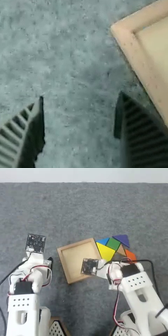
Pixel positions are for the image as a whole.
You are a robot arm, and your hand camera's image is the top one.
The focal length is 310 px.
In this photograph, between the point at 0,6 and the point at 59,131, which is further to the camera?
the point at 0,6

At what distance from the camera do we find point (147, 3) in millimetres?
199

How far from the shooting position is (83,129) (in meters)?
0.186

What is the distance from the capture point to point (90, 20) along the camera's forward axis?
20.0 centimetres

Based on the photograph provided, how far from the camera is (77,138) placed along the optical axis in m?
0.185

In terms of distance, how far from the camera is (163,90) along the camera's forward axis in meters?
0.183

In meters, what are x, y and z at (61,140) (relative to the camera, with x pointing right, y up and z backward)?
(-0.014, -0.033, -0.186)

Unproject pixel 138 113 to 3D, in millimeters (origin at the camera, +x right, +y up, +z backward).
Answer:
(20, -11, -117)

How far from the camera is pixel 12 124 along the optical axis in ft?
0.361

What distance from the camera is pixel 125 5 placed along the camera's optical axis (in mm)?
200

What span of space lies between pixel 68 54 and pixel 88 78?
0.068 feet

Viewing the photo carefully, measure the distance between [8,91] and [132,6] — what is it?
97 mm

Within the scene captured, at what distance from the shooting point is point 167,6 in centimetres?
19.1

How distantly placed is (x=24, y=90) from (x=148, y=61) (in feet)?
0.258

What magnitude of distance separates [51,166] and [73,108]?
36mm

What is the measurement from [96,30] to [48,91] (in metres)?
0.050

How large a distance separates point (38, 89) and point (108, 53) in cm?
5.0

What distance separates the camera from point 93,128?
186 mm

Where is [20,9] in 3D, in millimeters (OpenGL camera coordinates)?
(-43, 51, -207)
